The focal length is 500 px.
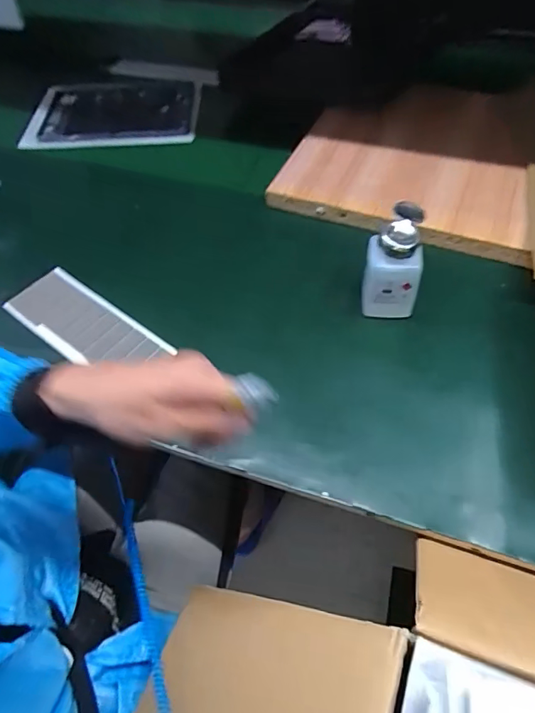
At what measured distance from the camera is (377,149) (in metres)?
0.709

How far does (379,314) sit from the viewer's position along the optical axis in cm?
56.1

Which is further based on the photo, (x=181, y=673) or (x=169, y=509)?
(x=169, y=509)

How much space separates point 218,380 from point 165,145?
613 mm

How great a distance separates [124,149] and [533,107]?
64.1 cm

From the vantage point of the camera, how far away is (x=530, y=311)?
0.545 metres

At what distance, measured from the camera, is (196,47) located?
106.6 cm

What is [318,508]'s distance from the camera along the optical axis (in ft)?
3.855

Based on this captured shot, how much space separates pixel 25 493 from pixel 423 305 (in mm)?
521

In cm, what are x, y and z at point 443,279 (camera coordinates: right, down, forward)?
(20.8, -9.1, 58.8)

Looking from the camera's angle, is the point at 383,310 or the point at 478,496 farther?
the point at 383,310

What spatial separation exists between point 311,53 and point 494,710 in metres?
1.057

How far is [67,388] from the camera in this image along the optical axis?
1.140 ft

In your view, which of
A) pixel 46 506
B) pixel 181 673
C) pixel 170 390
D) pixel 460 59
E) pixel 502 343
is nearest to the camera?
pixel 170 390

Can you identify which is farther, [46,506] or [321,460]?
[46,506]

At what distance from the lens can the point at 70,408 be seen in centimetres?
34.7

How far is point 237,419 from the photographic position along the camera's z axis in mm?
330

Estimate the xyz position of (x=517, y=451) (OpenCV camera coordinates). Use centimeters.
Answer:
(23.4, 8.9, 46.7)

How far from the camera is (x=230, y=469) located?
1.578 feet

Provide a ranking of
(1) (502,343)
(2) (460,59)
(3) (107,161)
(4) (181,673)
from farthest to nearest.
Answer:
(2) (460,59) → (3) (107,161) → (1) (502,343) → (4) (181,673)

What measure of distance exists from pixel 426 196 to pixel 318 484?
39.8 centimetres

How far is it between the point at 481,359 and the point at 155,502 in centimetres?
42.4

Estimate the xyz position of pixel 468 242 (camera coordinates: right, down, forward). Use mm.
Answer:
(243, -138, 600)
